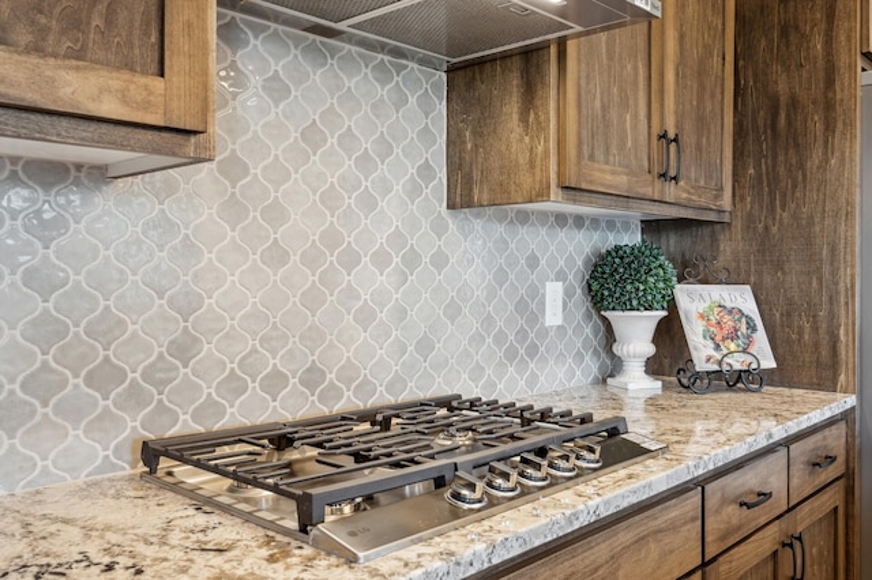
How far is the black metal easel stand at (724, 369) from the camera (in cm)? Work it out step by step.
Endpoints: (675, 374), (762, 371)
True span ≈ 25.9 cm
Apparent span = √((762 - 675)² + (374 - 371)²) = 87 px
Focal length ≈ 780 px
Depth = focal length · true span / apparent span = 780 · 25.9 / 87 = 232.2 cm
